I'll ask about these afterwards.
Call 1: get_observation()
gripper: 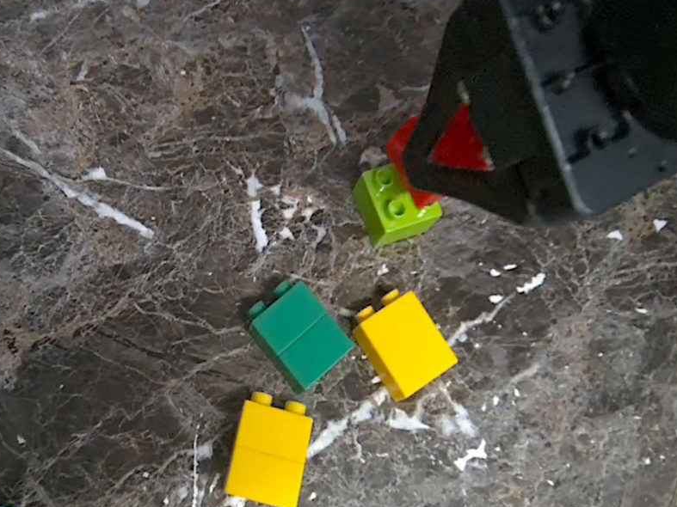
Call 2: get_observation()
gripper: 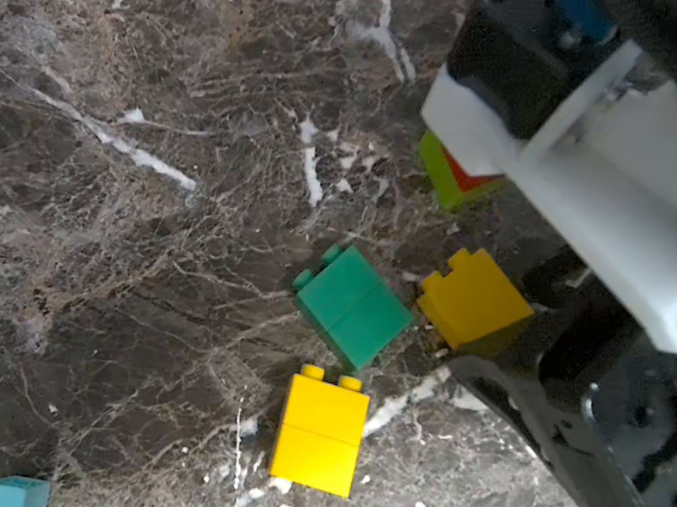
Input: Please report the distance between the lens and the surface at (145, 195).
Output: 25.1 centimeters
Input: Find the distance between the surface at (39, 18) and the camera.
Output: 26.4 centimeters
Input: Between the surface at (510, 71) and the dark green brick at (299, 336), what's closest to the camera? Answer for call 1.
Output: The surface at (510, 71)
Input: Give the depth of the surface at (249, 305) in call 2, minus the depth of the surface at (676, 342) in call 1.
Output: -8.4 centimeters
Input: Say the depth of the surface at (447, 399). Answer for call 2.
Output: 25.3 centimeters
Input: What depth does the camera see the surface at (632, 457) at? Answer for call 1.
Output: 30.1 centimeters
